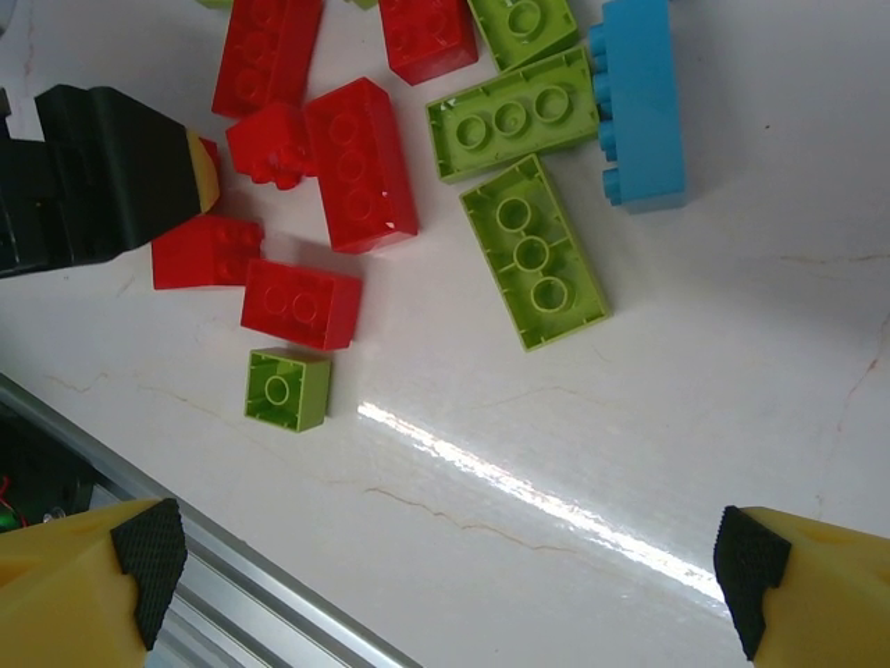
<question>gripper axis vs the blue brick near <640, 98>: inside 5.1 cm? Answer yes or no.</question>
<answer>no</answer>
<question>gripper pushed 8 cm where it points... still short of the blue brick near <640, 98>? Answer yes or no.</question>
<answer>yes</answer>
